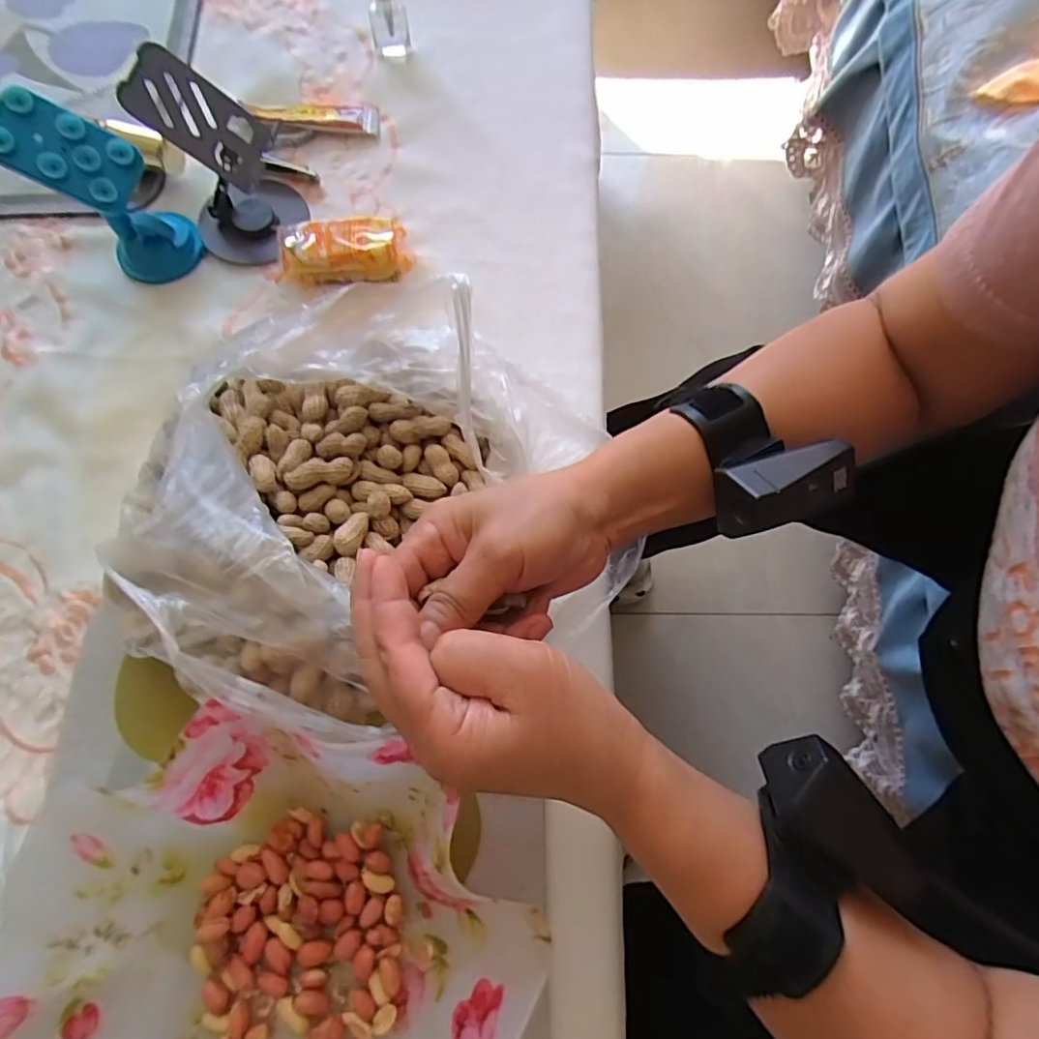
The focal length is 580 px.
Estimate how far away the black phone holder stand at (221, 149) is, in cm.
40.4
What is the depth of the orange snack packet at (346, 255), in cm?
43.2
